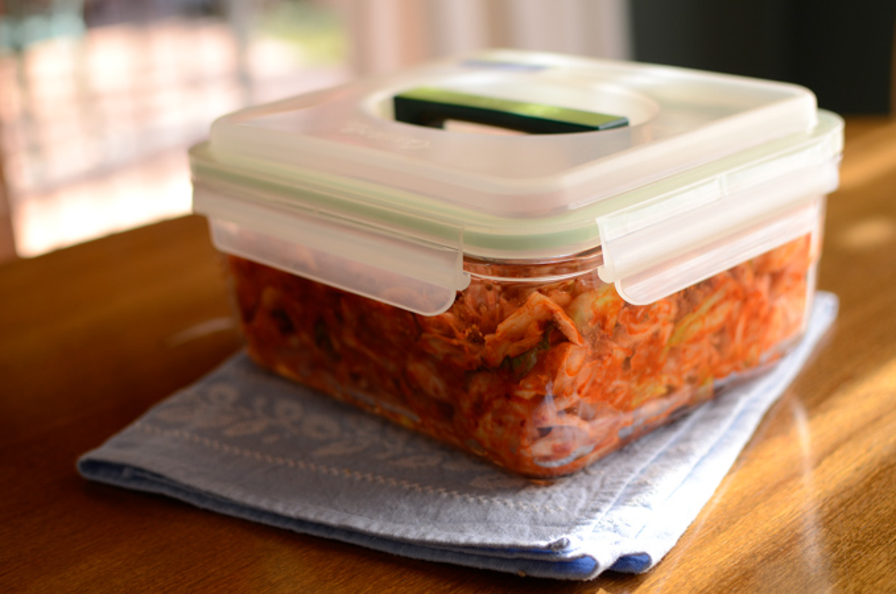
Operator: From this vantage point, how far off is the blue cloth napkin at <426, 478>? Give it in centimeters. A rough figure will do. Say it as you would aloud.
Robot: sixty-one centimetres
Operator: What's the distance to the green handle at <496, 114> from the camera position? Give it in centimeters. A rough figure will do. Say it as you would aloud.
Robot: sixty-seven centimetres
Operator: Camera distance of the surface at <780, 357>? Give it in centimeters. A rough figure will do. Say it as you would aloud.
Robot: sixty-nine centimetres
